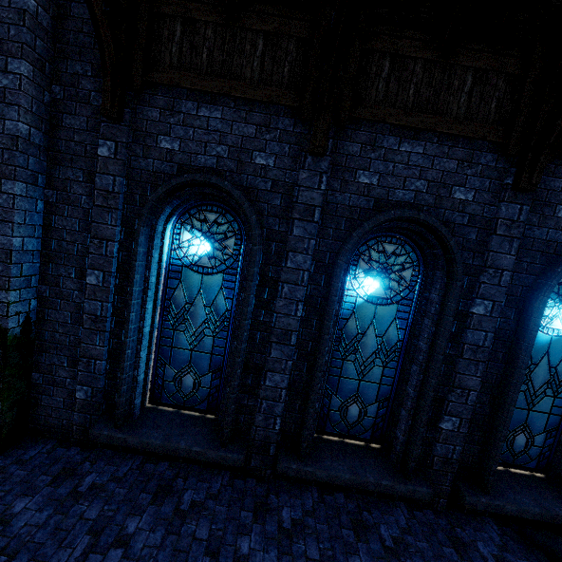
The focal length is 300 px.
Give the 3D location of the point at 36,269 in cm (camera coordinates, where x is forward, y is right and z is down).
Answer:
(467, -385, -19)

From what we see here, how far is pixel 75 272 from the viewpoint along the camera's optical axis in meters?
4.73

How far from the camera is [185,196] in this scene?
4570 millimetres

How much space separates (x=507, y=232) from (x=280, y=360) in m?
3.91

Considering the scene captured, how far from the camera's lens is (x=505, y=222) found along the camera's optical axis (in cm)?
460

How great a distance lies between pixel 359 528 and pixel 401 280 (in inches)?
152

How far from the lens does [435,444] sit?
5.03m

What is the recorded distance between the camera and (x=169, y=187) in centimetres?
432

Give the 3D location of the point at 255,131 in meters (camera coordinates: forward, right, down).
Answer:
(4.51, -0.38, -2.20)

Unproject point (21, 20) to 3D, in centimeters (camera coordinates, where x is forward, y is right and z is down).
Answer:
(386, -334, -334)

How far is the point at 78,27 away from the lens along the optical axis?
171 inches

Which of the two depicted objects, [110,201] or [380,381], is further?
[380,381]

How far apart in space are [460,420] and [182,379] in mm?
4699

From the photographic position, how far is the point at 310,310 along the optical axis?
481 cm

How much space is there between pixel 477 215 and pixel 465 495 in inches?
171

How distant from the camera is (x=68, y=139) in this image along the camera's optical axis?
14.8 feet

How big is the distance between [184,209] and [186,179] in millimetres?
785

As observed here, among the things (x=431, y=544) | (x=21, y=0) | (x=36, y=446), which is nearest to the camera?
(x=21, y=0)

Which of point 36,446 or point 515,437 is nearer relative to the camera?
point 36,446

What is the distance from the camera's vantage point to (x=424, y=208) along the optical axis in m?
4.64

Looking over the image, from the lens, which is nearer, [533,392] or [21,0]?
[21,0]

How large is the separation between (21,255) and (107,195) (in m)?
1.52

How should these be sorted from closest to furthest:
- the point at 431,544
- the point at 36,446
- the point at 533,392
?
1. the point at 431,544
2. the point at 36,446
3. the point at 533,392
